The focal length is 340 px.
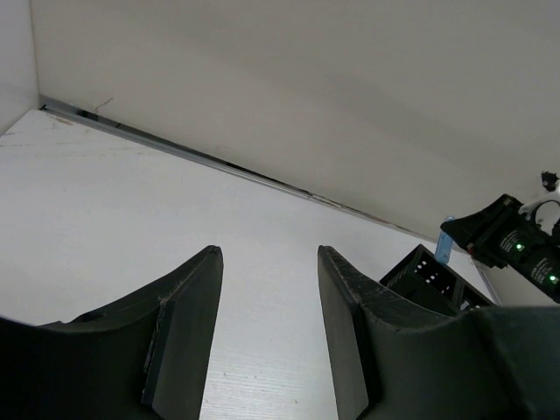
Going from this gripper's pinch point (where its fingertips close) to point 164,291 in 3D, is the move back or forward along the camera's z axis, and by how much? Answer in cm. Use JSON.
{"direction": "back", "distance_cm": 5.7}

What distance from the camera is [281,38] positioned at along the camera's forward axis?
1.927ft

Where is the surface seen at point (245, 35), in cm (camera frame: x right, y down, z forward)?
(-6.3, -30.7, 58.2)

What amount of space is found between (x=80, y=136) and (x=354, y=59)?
1.713ft

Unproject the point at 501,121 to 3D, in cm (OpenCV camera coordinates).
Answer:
(46.7, -19.9, 72.1)

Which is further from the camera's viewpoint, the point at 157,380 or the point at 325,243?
the point at 325,243

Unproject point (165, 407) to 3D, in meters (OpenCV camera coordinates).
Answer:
(-0.028, 0.045, 0.080)

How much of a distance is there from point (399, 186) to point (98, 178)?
650mm

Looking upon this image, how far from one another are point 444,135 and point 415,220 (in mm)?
259

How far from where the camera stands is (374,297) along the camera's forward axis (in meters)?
0.088

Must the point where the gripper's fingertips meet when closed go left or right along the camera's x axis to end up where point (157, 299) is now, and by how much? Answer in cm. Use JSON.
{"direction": "left", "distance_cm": 2.6}

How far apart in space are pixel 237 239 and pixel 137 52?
37.2 cm

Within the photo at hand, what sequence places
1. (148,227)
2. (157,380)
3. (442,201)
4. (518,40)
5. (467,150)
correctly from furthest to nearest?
(442,201), (467,150), (518,40), (148,227), (157,380)

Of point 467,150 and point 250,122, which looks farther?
point 467,150

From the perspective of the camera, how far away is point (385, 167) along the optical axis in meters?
0.791

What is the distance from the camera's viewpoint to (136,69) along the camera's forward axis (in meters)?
0.614

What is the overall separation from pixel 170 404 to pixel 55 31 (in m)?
0.691

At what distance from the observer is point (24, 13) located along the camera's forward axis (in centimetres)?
52.4

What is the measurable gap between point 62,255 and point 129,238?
0.090 m

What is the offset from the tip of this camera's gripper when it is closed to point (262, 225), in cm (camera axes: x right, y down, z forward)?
(-3.4, 0.4, 52.3)

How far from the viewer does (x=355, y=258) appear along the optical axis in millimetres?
729

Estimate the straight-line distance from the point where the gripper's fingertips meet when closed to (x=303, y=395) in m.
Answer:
0.404

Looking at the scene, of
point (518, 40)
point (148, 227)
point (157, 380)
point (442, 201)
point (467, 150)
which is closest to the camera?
point (157, 380)

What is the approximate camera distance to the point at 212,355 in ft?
1.504

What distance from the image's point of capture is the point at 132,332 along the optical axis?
0.061m

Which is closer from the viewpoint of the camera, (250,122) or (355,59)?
(355,59)

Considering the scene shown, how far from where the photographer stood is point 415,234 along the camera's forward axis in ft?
3.030
